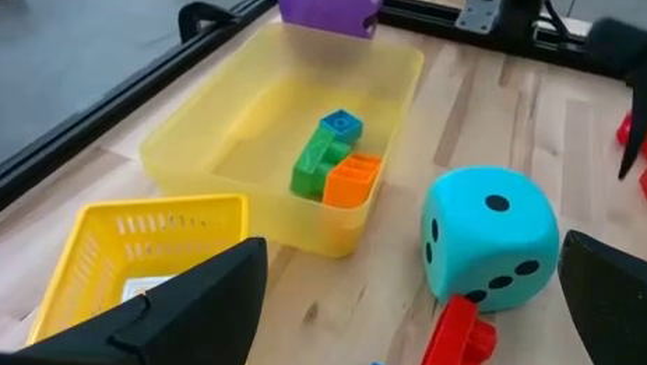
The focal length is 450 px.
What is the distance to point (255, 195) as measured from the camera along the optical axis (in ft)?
1.117

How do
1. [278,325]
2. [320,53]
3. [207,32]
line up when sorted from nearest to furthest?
[278,325]
[320,53]
[207,32]

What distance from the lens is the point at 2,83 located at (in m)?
2.237

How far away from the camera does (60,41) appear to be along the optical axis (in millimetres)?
2530

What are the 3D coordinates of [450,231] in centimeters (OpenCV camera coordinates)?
(8.4, 3.2, 29.3)

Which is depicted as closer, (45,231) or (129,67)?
(45,231)

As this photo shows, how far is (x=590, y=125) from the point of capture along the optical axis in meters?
0.509

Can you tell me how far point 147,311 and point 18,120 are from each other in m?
2.334

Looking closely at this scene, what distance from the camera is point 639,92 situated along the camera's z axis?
11.32 inches

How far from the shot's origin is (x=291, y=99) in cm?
53.1

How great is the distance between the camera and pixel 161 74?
1.758 ft

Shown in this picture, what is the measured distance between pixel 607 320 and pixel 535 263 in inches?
8.93

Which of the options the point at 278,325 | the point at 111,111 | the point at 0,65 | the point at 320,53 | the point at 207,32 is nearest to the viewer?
the point at 278,325

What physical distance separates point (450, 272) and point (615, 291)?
22.4cm

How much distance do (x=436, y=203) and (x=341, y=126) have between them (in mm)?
158

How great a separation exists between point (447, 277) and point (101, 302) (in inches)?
9.35

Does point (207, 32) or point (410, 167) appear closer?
point (410, 167)

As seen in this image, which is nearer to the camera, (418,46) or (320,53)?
(320,53)

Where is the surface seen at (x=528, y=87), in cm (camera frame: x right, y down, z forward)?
(26.9, -12.5, 56.6)

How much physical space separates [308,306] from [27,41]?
2792 mm

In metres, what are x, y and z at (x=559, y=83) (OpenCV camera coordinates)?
(0.317, -0.133, 0.573)

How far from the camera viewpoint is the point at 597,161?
0.460 meters

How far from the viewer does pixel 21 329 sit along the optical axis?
330 mm
